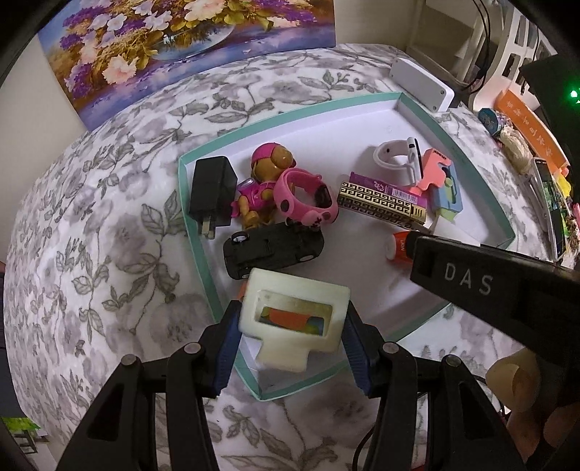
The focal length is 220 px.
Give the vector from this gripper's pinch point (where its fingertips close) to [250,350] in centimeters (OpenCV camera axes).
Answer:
(-3.0, 4.5, 2.9)

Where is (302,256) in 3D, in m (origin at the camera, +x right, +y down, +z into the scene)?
(0.010, 0.005, 0.157)

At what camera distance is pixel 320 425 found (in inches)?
5.36

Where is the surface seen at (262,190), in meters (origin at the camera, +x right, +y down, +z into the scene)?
(-0.021, -0.046, 0.171)

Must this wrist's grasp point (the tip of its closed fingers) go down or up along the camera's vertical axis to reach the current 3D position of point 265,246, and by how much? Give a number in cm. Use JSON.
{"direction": "up", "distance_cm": 3.6}

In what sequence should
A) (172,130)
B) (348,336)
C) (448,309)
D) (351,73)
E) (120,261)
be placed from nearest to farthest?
(348,336)
(448,309)
(120,261)
(172,130)
(351,73)

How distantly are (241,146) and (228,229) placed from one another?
9.4 centimetres

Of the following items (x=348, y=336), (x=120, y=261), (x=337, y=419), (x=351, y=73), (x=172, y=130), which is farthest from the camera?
(x=351, y=73)

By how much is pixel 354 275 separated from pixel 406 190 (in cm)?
9.5

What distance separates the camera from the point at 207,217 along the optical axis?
16.9cm

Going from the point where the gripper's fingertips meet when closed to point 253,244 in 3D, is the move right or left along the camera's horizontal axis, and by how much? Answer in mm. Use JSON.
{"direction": "left", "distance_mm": 25}

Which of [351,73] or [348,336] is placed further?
[351,73]

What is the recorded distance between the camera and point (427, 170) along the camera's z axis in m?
0.18

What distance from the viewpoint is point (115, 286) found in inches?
7.29

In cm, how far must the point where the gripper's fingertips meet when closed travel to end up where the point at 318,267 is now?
5.5

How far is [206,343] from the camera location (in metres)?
0.08

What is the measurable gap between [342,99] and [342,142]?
55 millimetres

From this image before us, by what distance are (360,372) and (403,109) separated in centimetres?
30.6

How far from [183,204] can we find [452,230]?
8.40 inches

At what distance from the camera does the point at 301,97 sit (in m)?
0.25

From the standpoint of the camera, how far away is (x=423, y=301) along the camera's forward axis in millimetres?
160

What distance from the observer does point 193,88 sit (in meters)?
0.28

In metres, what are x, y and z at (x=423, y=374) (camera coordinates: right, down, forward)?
(0.049, 0.045, 0.060)

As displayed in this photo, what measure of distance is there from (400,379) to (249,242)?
13.1 centimetres

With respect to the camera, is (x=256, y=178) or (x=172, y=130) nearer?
(x=256, y=178)

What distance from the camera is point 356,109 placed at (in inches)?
8.80
